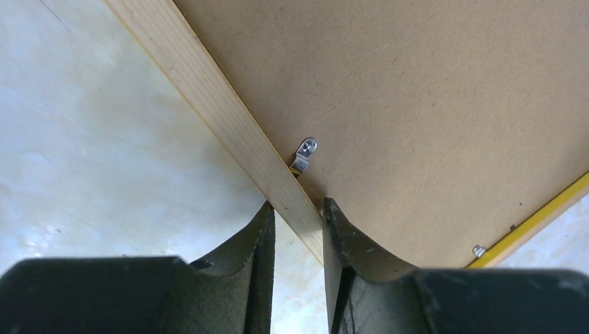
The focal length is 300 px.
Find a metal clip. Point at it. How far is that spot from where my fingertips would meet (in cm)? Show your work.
Where the fingertips would meet: pixel (299, 206), depth ≈ 14.9 cm
Metal clip: pixel (305, 153), depth ≈ 14.1 cm
Ahead = object depth - fingertip depth = 14.1 - 14.9 = -0.8 cm
Right of the fingertips ≈ 0.3 cm
Down from the fingertips ≈ -2.6 cm
Total distance = sqrt(ahead^2 + right^2 + down^2) = sqrt((-0.8)^2 + 0.3^2 + (-2.6)^2) = 2.7 cm
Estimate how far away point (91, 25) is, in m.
0.09
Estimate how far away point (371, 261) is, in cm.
7.4
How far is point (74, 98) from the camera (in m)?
0.10
